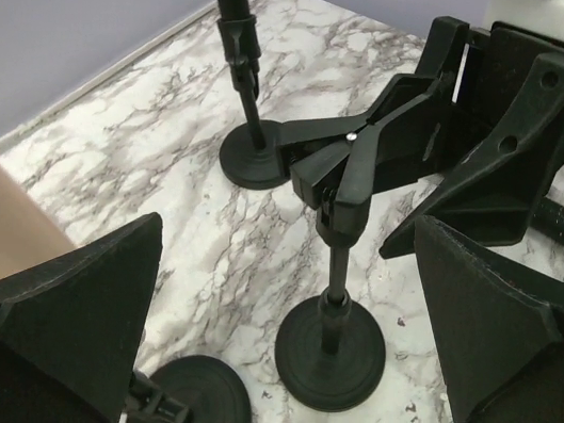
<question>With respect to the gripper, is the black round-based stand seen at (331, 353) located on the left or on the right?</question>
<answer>To bring the tool in line with the black round-based stand seen at (331, 353), nudge it right.</answer>
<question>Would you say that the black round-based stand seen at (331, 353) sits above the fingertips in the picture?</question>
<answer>No.</answer>
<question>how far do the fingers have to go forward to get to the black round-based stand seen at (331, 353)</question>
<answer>The forward distance from the fingertips along the approach axis to the black round-based stand seen at (331, 353) is 4.1cm.</answer>
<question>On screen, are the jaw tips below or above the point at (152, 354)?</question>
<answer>In the image, the jaw tips are above the point at (152, 354).</answer>
